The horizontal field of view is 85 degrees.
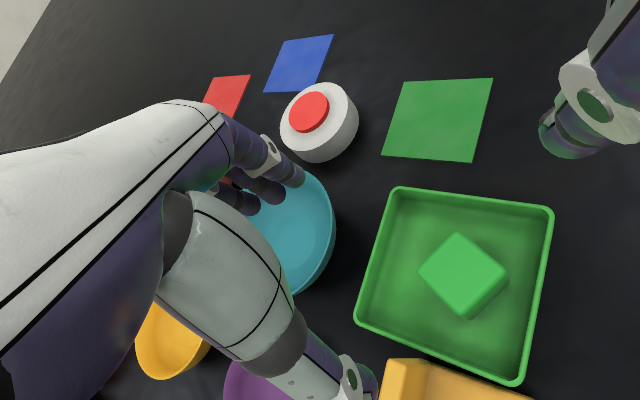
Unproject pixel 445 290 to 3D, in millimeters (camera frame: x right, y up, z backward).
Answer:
(97, -70, -270)

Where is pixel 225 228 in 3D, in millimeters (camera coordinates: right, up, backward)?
(-22, -7, -83)

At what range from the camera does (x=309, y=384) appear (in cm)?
10.6

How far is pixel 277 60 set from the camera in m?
0.573

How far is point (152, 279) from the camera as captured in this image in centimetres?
6.9

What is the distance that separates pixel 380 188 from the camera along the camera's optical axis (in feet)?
1.292

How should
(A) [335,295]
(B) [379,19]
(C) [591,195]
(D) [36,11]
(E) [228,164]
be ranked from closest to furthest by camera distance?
(E) [228,164]
(C) [591,195]
(A) [335,295]
(B) [379,19]
(D) [36,11]

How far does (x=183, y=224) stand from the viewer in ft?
0.259

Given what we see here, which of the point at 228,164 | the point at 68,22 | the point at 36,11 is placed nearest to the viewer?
the point at 228,164

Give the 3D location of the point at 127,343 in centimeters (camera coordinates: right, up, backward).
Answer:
(-3.6, -2.7, -6.6)

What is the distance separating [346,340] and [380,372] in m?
0.044

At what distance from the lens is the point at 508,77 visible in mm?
365

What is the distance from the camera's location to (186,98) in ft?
2.236

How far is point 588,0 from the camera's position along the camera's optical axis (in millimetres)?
352

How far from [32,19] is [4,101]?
4345 mm

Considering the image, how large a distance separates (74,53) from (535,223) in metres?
1.400

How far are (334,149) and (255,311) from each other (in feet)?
1.170

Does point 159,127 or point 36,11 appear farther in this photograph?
point 36,11

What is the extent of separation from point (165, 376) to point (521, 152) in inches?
17.38

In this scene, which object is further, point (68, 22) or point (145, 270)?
point (68, 22)

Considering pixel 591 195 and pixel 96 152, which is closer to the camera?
pixel 96 152

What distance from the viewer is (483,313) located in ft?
0.973

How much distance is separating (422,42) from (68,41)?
134.4 cm
